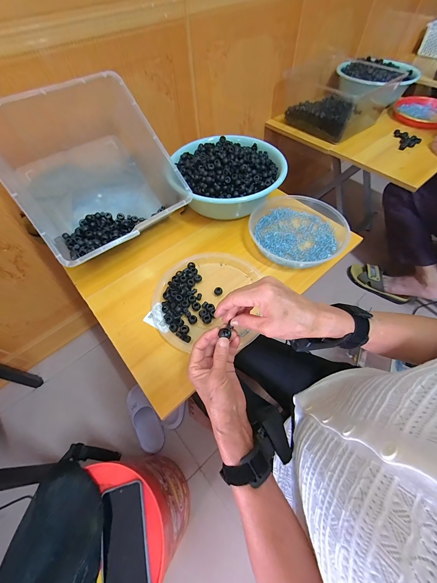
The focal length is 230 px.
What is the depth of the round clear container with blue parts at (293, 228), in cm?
57.6
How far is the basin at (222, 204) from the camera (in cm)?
63.0
